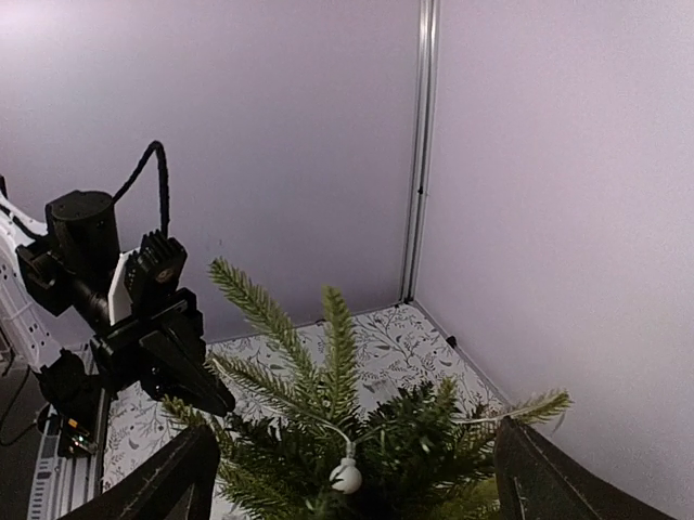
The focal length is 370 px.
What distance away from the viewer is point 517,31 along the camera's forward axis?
471 millimetres

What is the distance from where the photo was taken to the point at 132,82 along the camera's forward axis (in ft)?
1.716

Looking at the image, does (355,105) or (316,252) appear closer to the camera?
(355,105)

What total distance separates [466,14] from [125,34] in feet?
2.025

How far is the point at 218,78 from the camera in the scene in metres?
0.580

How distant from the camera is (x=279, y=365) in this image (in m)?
0.700

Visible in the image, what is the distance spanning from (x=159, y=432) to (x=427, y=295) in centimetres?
65.6

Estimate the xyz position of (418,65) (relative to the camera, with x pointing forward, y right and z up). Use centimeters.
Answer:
(69.7, 14.6, 40.4)

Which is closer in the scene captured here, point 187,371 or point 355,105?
point 187,371

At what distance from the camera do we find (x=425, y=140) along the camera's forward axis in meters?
0.762

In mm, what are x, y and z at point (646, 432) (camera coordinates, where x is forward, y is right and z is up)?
(345, 401, -236)

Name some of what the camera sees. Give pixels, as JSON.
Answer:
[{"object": "bulb", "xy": [346, 476]}]

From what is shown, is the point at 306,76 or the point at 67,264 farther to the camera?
the point at 306,76

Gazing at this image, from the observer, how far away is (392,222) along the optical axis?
854mm

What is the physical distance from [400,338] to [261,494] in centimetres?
66.0

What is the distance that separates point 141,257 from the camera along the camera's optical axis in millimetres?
202

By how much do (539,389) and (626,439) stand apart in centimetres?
18.8

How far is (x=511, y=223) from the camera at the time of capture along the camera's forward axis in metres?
0.583
